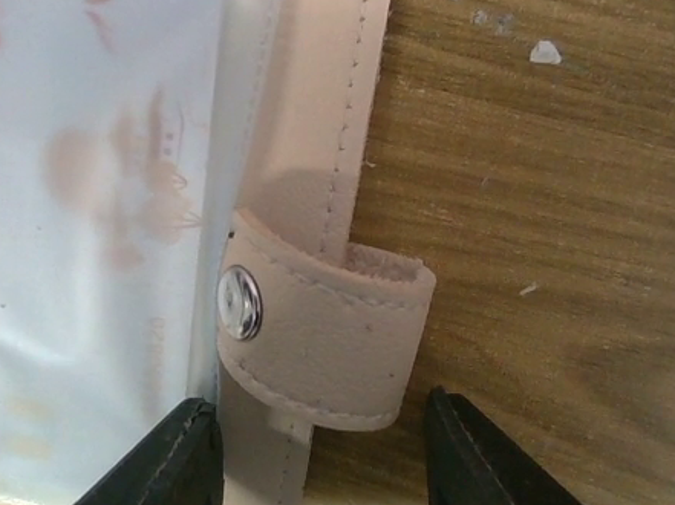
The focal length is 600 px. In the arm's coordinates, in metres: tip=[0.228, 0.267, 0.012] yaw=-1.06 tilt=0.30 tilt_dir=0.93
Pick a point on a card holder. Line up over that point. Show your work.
Card holder: at (280, 87)
Where the gripper would land: (326, 424)
Gap right in the image ≈ -0.006 m
Gap up in the image ≈ 0.054 m
Image right, in the arm's axes = (cos(yaw), sin(yaw)) = (cos(-1.06), sin(-1.06)) = (0.489, -0.872)
Image up, in the arm's axes = (-sin(yaw), cos(yaw)) = (0.872, 0.489)
Move = gap right × image right + gap up × image up = -0.006 × (0.489, -0.872) + 0.054 × (0.872, 0.489) = (0.044, 0.032) m
New position = tip + move = (0.228, 0.267) + (0.044, 0.032) = (0.272, 0.299) m
Length of the move = √(0.044² + 0.032²) = 0.054 m
Lined up already (within 0.02 m)? 0.054 ≥ 0.02, so no
